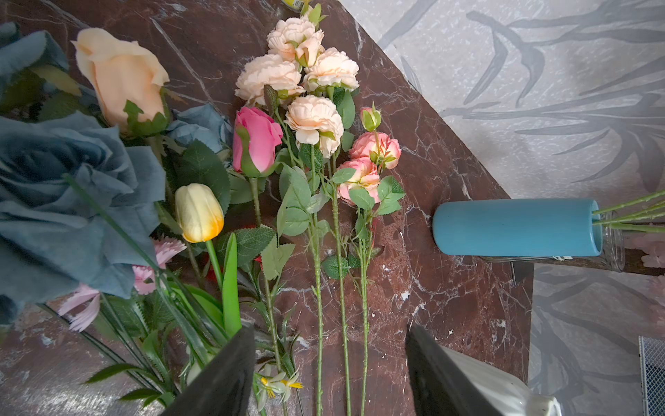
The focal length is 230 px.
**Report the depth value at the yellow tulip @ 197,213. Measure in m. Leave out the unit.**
0.178

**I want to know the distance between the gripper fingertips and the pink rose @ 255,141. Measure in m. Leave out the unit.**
0.168

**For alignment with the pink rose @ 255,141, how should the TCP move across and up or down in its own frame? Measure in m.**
0.067 left and 0.043 up

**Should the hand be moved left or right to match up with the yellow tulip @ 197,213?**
left

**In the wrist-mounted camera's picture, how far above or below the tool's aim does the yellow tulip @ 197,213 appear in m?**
0.004 up

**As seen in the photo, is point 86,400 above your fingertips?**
no

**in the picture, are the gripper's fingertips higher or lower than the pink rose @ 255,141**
lower

